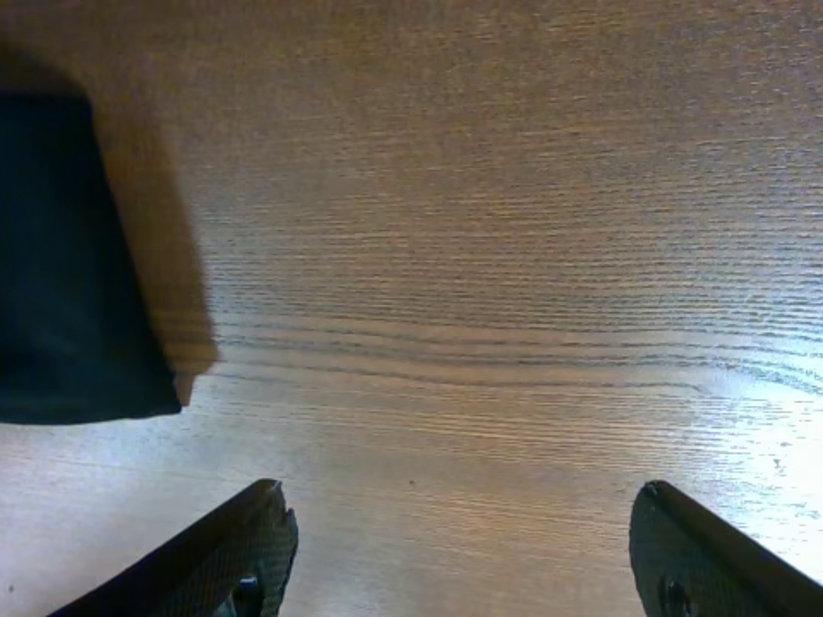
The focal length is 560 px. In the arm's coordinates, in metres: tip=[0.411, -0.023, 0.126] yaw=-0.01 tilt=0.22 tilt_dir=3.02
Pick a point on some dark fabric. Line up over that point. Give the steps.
Dark fabric: at (40, 353)
Where the gripper would land: (536, 263)
Gap right in the picture ≈ -0.222 m
Gap up in the picture ≈ -0.052 m
Picture right, in the arm's axes = (cos(yaw), sin(yaw)) = (cos(-0.01), sin(-0.01)) = (1.000, -0.010)
Picture up, in the arm's axes = (-sin(yaw), cos(yaw)) = (0.010, 1.000)
Move = gap right * picture right + gap up * picture up = -0.222 * (1.000, -0.010) + (-0.052) * (0.010, 1.000) = (-0.223, -0.050) m
New position = tip + move = (0.411, -0.023) + (-0.223, -0.050) = (0.188, -0.073) m
Distance to move = sqrt((-0.223)^2 + (-0.050)^2) = 0.229 m
Lined up already (within 0.02 m)? 0.229 >= 0.02, so no
